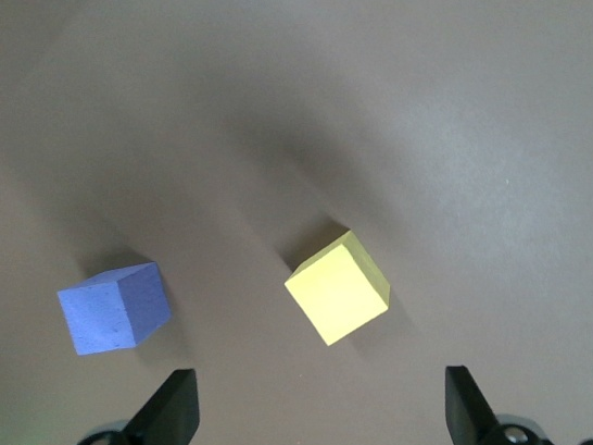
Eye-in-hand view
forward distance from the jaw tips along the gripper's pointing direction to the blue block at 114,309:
193 millimetres
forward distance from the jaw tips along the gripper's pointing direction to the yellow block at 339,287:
168 millimetres
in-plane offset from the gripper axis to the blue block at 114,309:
Left: 189 millimetres / down: 40 millimetres
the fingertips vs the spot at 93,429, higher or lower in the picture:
Higher
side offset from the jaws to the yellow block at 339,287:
Right: 4 millimetres
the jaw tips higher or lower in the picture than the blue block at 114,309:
Lower
